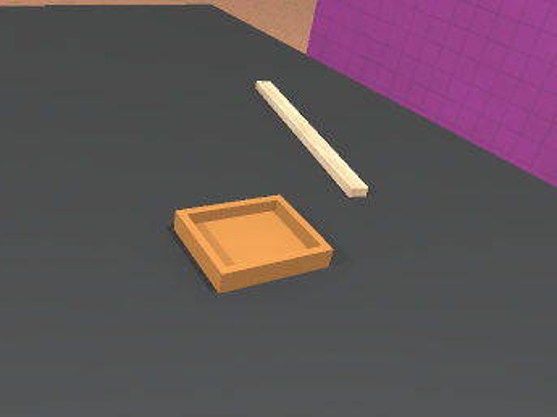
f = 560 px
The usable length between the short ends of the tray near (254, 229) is 6.1 centimetres.
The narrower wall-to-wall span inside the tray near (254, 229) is 5.0 centimetres.
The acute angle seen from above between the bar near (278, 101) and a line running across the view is 68 deg.
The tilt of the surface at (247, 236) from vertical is 90 deg.
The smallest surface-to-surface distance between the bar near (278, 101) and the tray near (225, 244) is 6.3 centimetres.
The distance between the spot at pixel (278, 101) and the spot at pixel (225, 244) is 22.9 centimetres.
